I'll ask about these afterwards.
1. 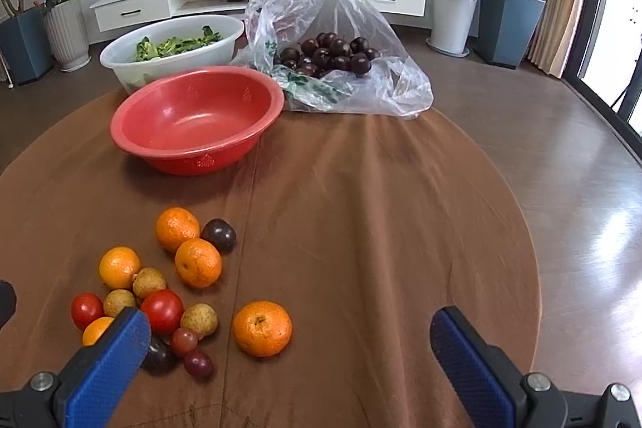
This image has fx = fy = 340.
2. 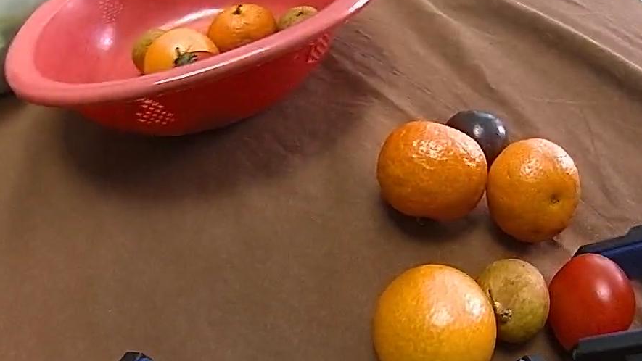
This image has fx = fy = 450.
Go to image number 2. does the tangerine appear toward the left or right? Right
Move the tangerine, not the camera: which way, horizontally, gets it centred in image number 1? Right
